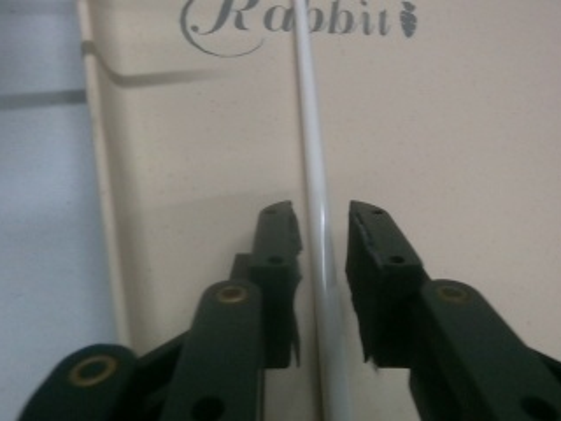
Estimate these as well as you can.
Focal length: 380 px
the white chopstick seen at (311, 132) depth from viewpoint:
114 millimeters
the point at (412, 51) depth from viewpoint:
156 millimeters
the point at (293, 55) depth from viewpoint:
138 millimeters
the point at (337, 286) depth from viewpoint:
97 millimeters
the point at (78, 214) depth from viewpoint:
102 millimeters
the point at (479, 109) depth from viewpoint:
158 millimeters
